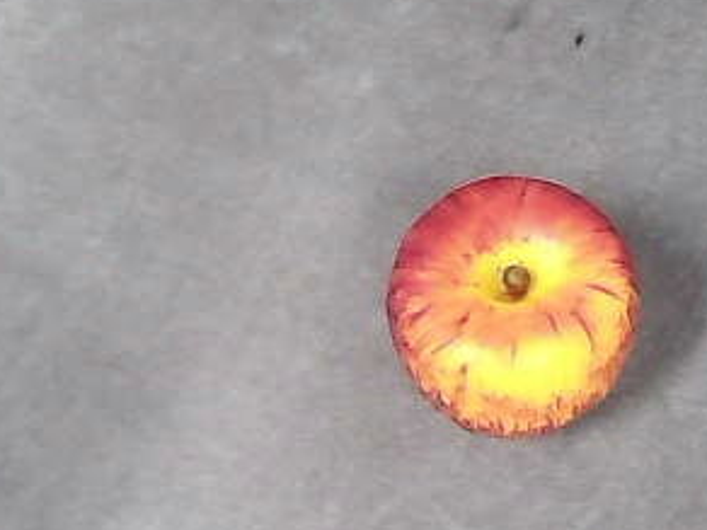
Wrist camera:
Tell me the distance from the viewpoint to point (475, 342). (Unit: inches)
11.7 in
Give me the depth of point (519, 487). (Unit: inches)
13.5 in
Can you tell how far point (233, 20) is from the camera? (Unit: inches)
17.5 in
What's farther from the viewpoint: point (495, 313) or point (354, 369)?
point (354, 369)
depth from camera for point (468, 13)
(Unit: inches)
16.5 in
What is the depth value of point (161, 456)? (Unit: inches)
14.8 in
